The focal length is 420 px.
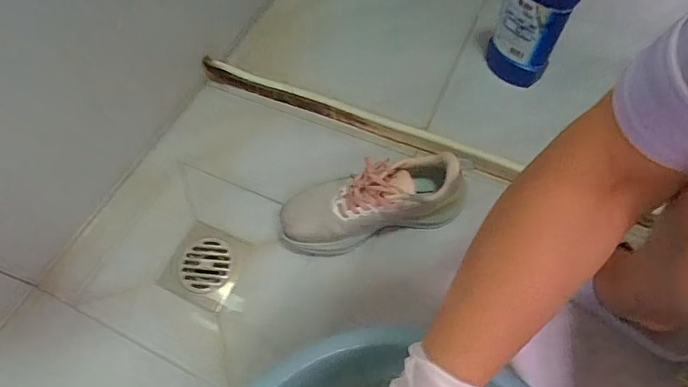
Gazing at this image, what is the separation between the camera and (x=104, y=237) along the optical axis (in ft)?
2.004

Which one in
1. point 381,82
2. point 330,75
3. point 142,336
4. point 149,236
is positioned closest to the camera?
point 142,336

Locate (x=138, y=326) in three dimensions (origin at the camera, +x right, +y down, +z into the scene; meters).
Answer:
(-0.262, 0.170, 0.536)

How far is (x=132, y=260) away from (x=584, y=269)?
0.552m

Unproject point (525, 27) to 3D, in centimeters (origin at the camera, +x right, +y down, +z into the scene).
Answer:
(26.7, -24.4, 61.8)

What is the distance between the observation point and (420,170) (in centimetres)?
55.2

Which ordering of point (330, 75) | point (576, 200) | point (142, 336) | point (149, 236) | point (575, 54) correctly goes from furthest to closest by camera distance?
point (330, 75)
point (575, 54)
point (149, 236)
point (142, 336)
point (576, 200)

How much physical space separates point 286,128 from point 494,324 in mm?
509

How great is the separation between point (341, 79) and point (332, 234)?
2.024 ft

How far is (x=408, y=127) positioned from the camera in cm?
62.8

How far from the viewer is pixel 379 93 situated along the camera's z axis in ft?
3.888

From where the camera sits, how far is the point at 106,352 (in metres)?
0.522

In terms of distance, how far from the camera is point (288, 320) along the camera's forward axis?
53.9cm

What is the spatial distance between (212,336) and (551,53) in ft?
2.095

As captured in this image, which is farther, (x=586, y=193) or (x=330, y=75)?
(x=330, y=75)

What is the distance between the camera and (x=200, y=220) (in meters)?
0.609

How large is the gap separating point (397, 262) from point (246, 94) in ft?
1.256

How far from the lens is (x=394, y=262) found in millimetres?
571

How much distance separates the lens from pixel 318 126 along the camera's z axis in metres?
0.692

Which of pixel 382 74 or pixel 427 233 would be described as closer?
pixel 427 233

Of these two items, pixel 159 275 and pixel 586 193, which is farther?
pixel 159 275

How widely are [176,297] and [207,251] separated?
0.071m

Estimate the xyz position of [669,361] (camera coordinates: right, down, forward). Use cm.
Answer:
(36.4, 18.7, 46.8)
